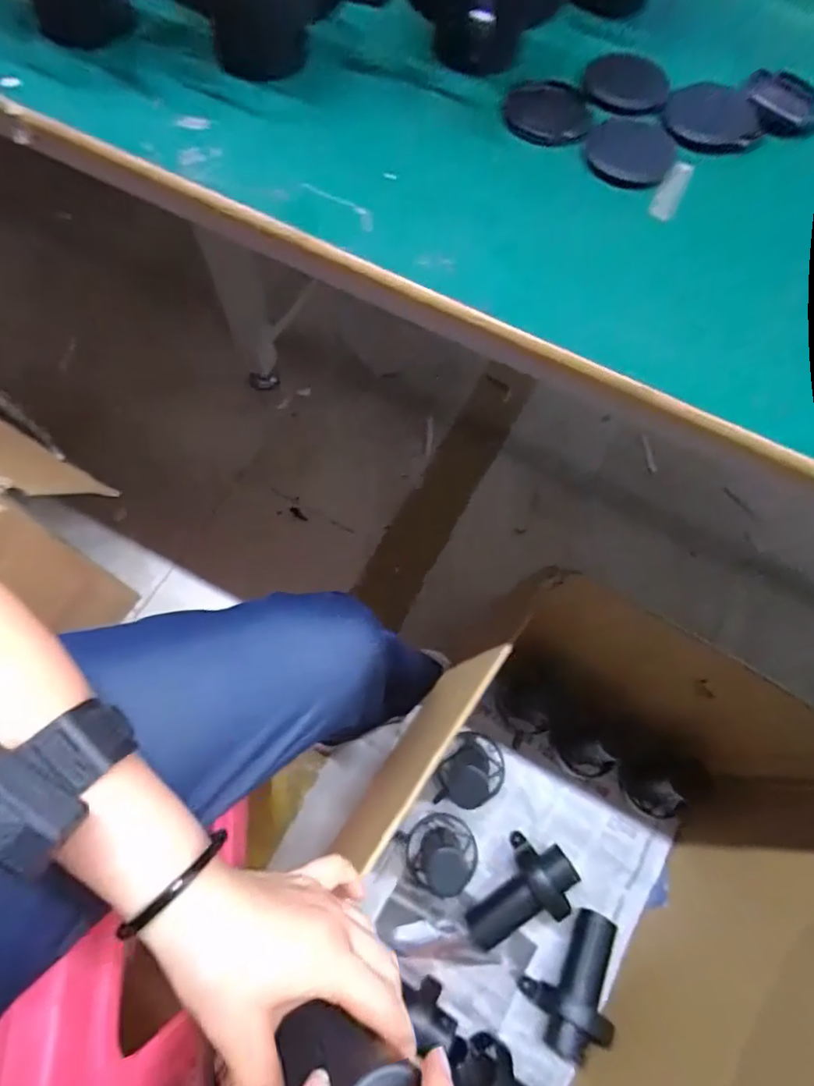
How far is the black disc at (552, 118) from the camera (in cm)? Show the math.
Endpoints: (501, 112), (591, 112)
Actual span ≈ 5.1 cm
Span in pixels = 591 - 501 = 90 px
Focal length ≈ 560 px
Depth = focal length · actual span / span in pixels = 560 · 5.1 / 90 = 31.7 cm
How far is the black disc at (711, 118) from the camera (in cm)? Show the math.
Endpoints: (661, 119), (758, 119)
Actual span ≈ 5.8 cm
Span in pixels = 758 - 661 = 97 px
Depth = focal length · actual span / span in pixels = 560 · 5.8 / 97 = 33.5 cm
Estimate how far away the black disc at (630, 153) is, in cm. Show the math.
Endpoints: (583, 154), (676, 154)
Actual span ≈ 5.1 cm
Span in pixels = 676 - 583 = 93 px
Depth = focal length · actual span / span in pixels = 560 · 5.1 / 93 = 30.7 cm
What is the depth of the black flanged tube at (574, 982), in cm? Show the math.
Endpoints: (580, 909), (576, 1065)
Actual span ≈ 20.5 cm
Span in pixels = √((580 - 576)² + (1065 - 909)²) = 156 px
Depth = focal length · actual span / span in pixels = 560 · 20.5 / 156 = 73.6 cm
